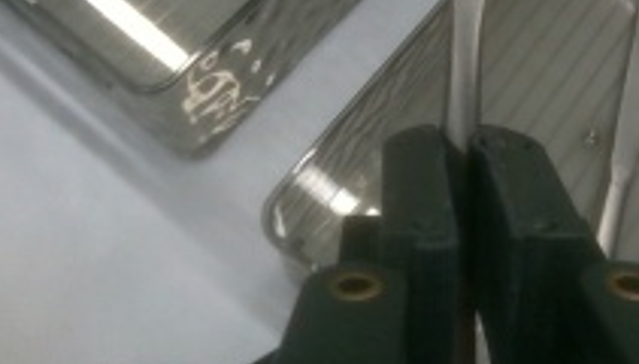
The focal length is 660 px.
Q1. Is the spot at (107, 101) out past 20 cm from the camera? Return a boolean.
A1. True

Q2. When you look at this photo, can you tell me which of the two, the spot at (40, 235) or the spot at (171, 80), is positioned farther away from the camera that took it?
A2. The spot at (40, 235)

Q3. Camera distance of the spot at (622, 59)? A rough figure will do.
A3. 30 cm

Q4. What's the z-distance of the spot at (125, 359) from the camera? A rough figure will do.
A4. 26 cm

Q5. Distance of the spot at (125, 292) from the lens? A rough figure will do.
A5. 27 cm

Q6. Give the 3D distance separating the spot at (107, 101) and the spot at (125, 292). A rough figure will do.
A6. 8 cm

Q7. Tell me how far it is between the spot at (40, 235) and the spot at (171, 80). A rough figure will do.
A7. 10 cm

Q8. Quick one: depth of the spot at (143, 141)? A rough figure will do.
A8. 29 cm

